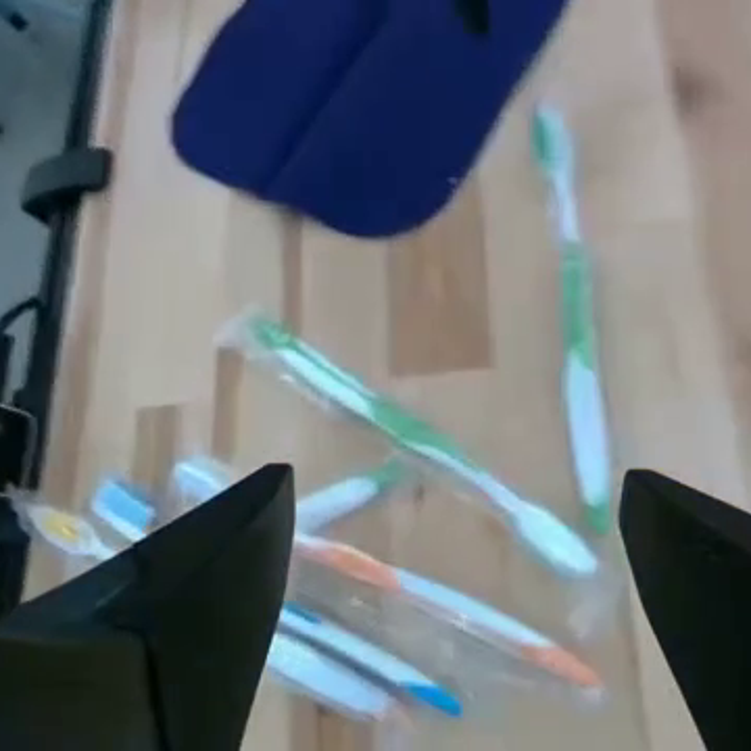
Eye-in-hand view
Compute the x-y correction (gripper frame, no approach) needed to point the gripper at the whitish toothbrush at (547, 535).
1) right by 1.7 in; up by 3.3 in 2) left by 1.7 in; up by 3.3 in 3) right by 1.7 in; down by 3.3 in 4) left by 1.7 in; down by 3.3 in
3
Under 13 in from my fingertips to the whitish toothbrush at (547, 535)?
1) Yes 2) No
1
